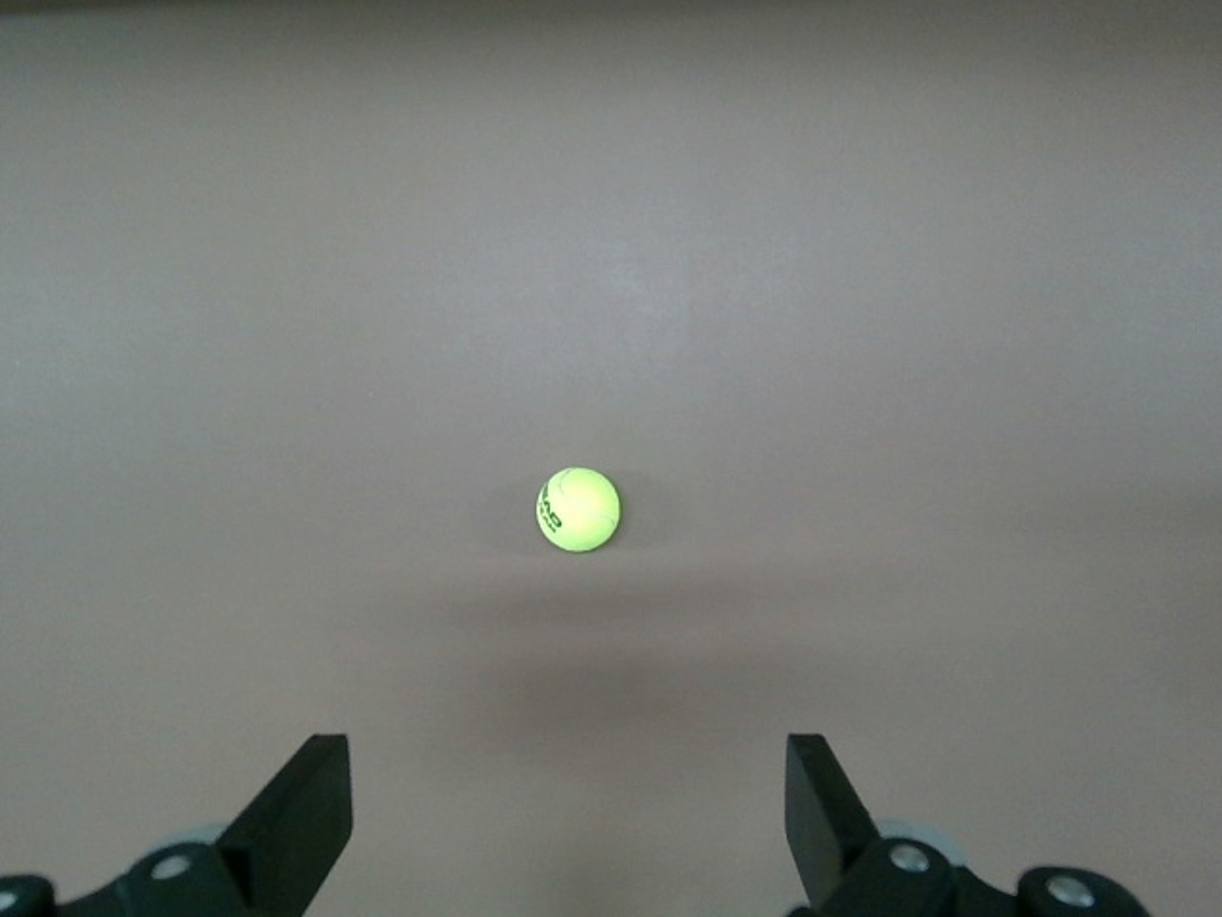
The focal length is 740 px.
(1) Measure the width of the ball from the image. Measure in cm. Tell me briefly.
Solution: I'd put it at 6.7cm.
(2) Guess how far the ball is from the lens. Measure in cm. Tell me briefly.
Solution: Somewhere near 56.6cm.
